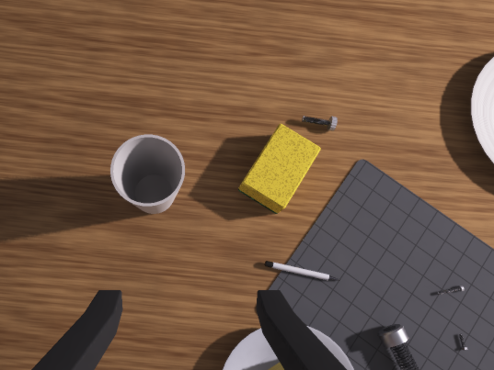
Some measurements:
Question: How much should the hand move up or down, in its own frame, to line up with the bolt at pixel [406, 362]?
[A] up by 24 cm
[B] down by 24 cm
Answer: [B] down by 24 cm

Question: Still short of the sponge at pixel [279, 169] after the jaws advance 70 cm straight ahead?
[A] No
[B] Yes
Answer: [A] No

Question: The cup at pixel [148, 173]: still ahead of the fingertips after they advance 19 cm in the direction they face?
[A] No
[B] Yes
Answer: [B] Yes

